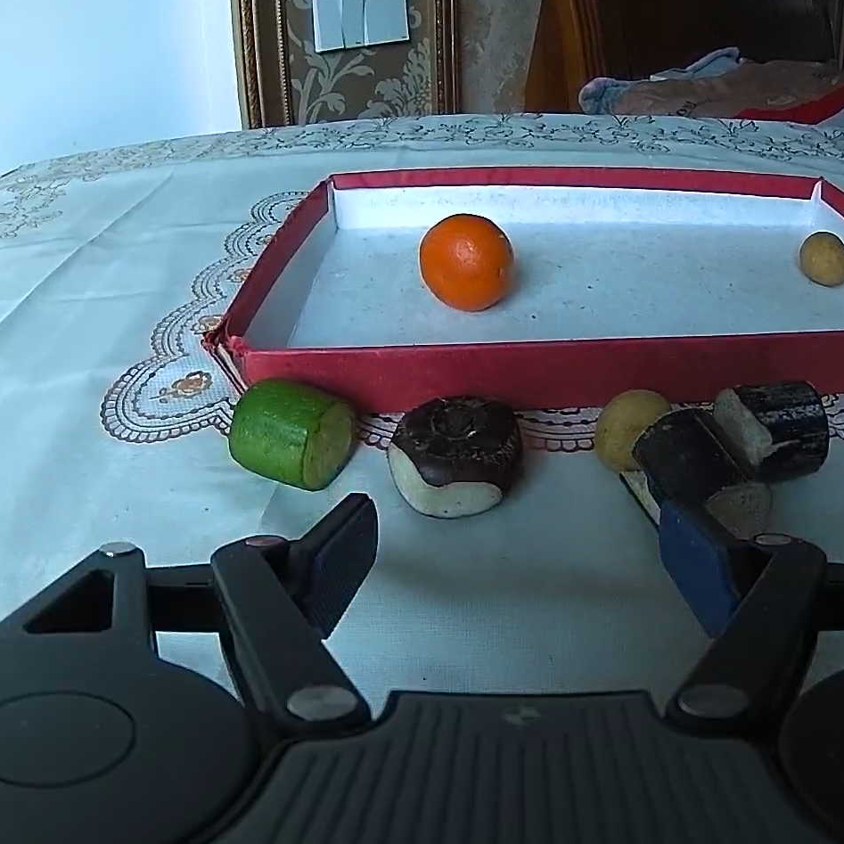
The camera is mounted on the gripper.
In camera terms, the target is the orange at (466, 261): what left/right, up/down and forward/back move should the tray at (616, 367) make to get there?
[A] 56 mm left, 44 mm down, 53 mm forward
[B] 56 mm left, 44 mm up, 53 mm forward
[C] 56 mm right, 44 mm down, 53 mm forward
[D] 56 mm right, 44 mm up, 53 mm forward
[B] 56 mm left, 44 mm up, 53 mm forward
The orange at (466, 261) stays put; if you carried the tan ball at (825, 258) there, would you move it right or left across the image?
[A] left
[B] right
[A] left
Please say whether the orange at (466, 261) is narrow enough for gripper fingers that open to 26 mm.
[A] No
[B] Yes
[A] No
